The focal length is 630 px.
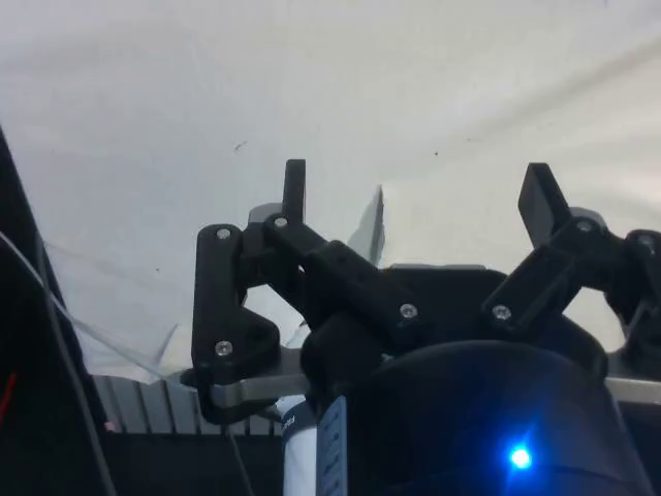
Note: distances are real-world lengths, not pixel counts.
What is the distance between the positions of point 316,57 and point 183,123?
0.146 metres

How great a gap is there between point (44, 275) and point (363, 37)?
18.62 inches

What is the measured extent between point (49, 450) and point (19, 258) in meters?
0.468

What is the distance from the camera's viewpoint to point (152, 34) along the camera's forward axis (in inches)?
21.24

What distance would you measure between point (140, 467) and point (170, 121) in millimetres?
684

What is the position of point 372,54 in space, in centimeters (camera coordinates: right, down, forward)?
(3.5, -18.0, 55.4)

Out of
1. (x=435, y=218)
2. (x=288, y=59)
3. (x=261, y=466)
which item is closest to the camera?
(x=288, y=59)

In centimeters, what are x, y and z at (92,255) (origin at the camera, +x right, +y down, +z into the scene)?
(-28.0, -0.4, 73.6)

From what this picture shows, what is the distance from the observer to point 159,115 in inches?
23.53

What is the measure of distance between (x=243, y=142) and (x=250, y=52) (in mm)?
96

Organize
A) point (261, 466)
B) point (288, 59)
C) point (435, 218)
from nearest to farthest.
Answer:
point (288, 59) → point (435, 218) → point (261, 466)

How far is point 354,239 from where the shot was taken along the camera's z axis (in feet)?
2.350

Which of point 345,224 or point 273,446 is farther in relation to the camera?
point 273,446

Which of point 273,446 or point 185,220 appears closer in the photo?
point 185,220

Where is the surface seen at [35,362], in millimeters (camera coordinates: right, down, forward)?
(-478, 166, 1021)

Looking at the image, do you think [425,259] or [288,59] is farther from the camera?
[425,259]

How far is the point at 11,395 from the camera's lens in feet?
3.508

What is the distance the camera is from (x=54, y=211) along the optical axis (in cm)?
68.4

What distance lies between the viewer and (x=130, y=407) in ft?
3.237

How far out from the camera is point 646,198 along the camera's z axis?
2.222 ft

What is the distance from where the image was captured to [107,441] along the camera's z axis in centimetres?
104.9

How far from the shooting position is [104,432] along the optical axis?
1041 mm

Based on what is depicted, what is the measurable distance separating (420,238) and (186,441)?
1.922 feet
